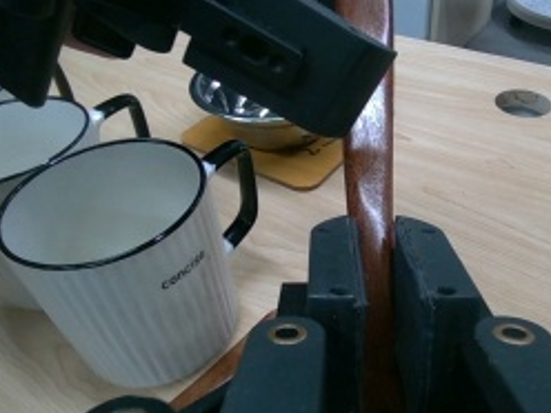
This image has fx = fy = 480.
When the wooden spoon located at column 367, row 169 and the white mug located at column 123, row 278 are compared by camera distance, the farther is the white mug.
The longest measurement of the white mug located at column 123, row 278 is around 4.9 inches.
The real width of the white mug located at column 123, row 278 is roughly 3.4 inches.
